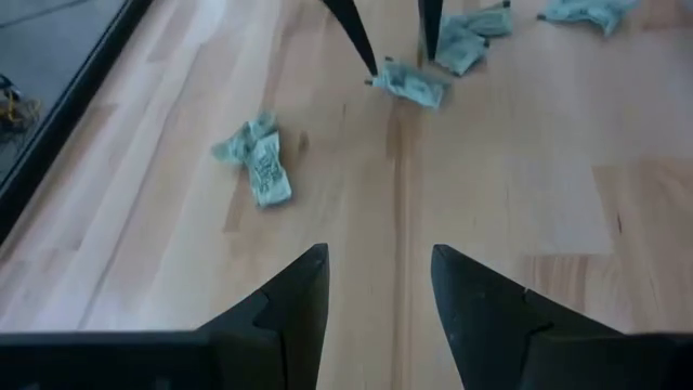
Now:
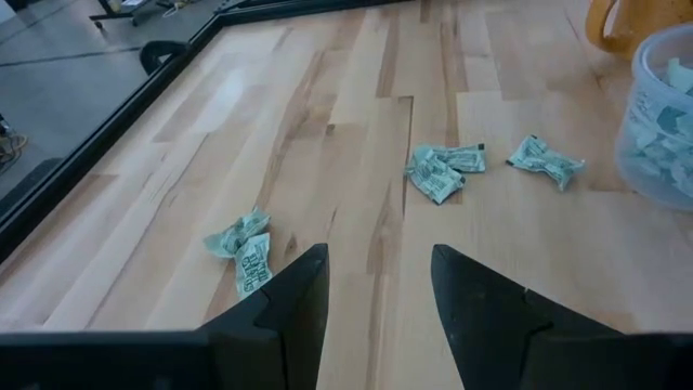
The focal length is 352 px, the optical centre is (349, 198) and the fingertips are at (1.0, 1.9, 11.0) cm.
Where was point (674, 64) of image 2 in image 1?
out of view
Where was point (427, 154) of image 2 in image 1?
[445, 22]
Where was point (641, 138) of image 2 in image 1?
out of view
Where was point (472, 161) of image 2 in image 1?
[497, 22]
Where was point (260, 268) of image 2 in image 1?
[272, 168]
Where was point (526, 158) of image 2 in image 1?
[563, 6]
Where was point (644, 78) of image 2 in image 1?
out of view
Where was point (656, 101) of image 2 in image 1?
out of view
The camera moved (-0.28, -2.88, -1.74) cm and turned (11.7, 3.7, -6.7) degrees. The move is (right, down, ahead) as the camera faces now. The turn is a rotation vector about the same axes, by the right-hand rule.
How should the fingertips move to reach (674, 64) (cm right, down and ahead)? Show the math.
In image 1: out of view, so can't triangulate
Estimated depth ≈ 21.7 cm
Right of the camera ≈ 20.2 cm
Down from the camera ≈ -8.3 cm
From the fingertips = (right, down, depth) - fingertips = (20.2, -8.3, 21.7) - (1.0, 1.9, 11.0) = (19.2, -10.2, 10.7) cm
Between the fingers? no
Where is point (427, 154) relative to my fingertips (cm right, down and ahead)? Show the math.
In image 1: (445, 22)
Lens distortion: small
Without the rotation = (445, 22) rotated by (-11.7, -3.7, 6.7) degrees = (429, 116)
Disparity in y = 116 - 154 = -38 px
Pixels from centre = 116 - 198 = -82 px
Depth = (focal length * move down - pixels from centre * move ahead) / disparity = (352 * (-2.88) - (-82) * (-1.74)) / (-38) = (-1013.76 - 142.68) / (-38) = -1156.44 / (-38) = 30.4 cm
Right of the camera = (x - centre x) * depth / focal length = (427 - 349) * 30.4 / 352 = 6.7 cm
Down from the camera = (y - centre y) * depth / focal length = (154 - 198) * 30.4 / 352 = -3.8 cm
From the fingertips = (right, down, depth) - fingertips = (6.7, -3.8, 30.4) - (1.0, 1.9, 11.0) = (5.7, -5.7, 19.4) cm
Between the fingers? no
